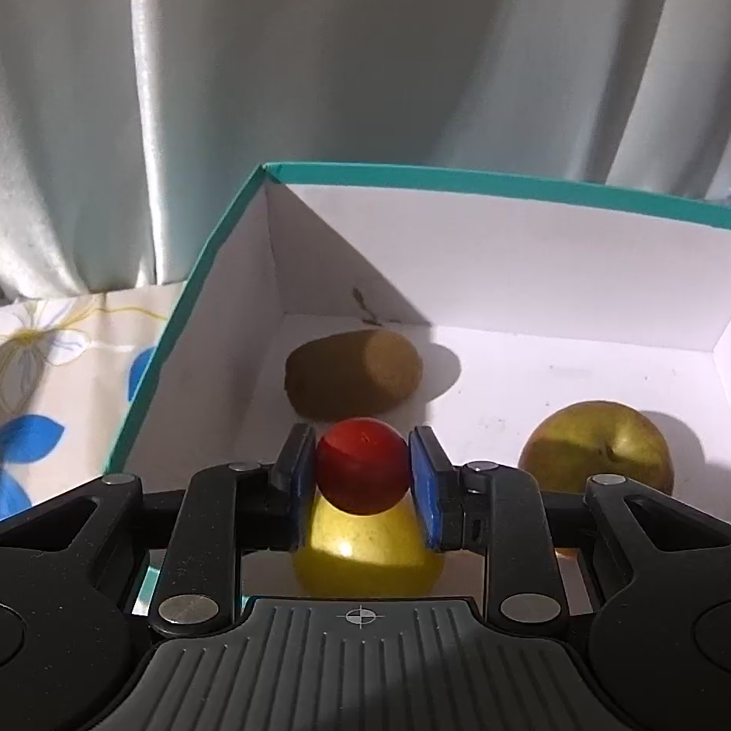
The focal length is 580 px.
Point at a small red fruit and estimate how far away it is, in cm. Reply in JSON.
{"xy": [363, 476], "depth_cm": 11.8}
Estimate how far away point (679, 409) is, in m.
0.295
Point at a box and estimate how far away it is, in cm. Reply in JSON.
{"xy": [535, 297], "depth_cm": 31.9}
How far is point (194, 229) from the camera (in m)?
0.353
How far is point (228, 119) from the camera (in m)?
0.309
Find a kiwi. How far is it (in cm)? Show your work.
Pixel: (346, 375)
Edge pixels: (284, 385), (422, 364)
Size in the image = √((422 − 284)² + (385 − 364)²) = 140 px
Actual size ≈ 7.1 cm
Depth = focal length × actual size ÷ size in the image = 580 × 7.1 ÷ 140 = 29.4 cm
